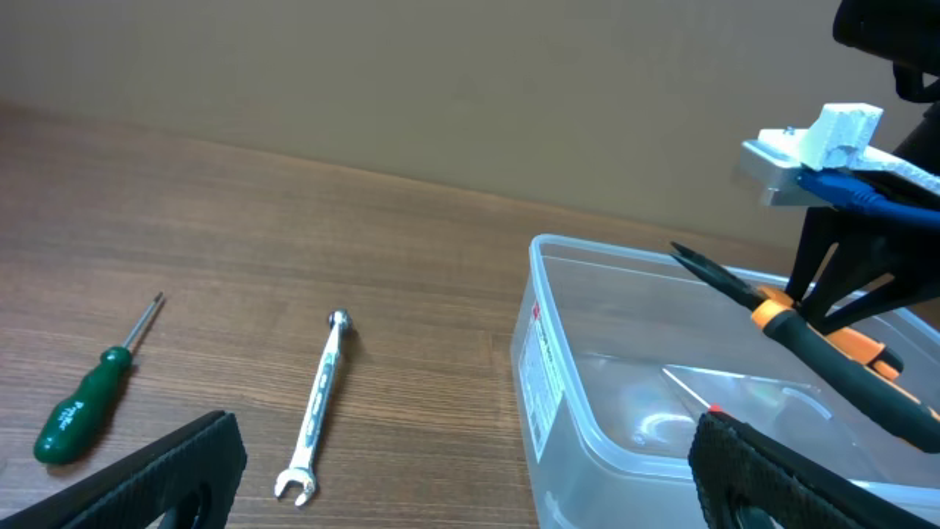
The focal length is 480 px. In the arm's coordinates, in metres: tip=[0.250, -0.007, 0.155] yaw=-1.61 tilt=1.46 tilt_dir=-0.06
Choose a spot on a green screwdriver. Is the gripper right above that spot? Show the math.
Green screwdriver: at (74, 426)
Spot straight below the gripper: below the picture
Gap right in the picture ≈ -0.168 m
Gap up in the picture ≈ 0.092 m
Picture right, in the arm's axes = (cos(yaw), sin(yaw)) = (cos(-1.61), sin(-1.61)) = (-0.039, -0.999)
Picture up, in the arm's axes = (-sin(yaw), cos(yaw)) = (0.999, -0.039)
Move = gap right × picture right + gap up × picture up = -0.168 × (-0.039, -0.999) + 0.092 × (0.999, -0.039) = (0.098, 0.164) m
New position = tip + move = (0.250, -0.007) + (0.098, 0.164) = (0.348, 0.157) m
Length of the move = √(0.098² + 0.164²) = 0.191 m
Lined up (within 0.02 m)? 0.191 ≥ 0.02, so no
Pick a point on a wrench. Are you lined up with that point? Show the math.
Wrench: at (298, 475)
Spot straight below the gripper: below the picture
Gap right in the picture ≈ -0.054 m
Gap up in the picture ≈ 0.087 m
Picture right, in the arm's axes = (cos(yaw), sin(yaw)) = (cos(-1.61), sin(-1.61)) = (-0.039, -0.999)
Picture up, in the arm's axes = (-sin(yaw), cos(yaw)) = (0.999, -0.039)
Move = gap right × picture right + gap up × picture up = -0.054 × (-0.039, -0.999) + 0.087 × (0.999, -0.039) = (0.089, 0.051) m
New position = tip + move = (0.250, -0.007) + (0.089, 0.051) = (0.339, 0.044) m
Length of the move = √(0.089² + 0.051²) = 0.103 m
Lined up (within 0.02 m)? 0.103 ≥ 0.02, so no
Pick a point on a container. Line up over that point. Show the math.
Container: at (635, 338)
Spot straight below the gripper: below the picture
Gap right in the picture ≈ 0.166 m
Gap up in the picture ≈ 0.227 m
Picture right, in the arm's axes = (cos(yaw), sin(yaw)) = (cos(-1.61), sin(-1.61)) = (-0.039, -0.999)
Picture up, in the arm's axes = (-sin(yaw), cos(yaw)) = (0.999, -0.039)
Move = gap right × picture right + gap up × picture up = 0.166 × (-0.039, -0.999) + 0.227 × (0.999, -0.039) = (0.220, -0.175) m
New position = tip + move = (0.250, -0.007) + (0.220, -0.175) = (0.470, -0.182) m
Length of the move = √(0.220² + (-0.175)²) = 0.281 m
Lined up before the move (within 0.02 m)? 0.281 ≥ 0.02, so no
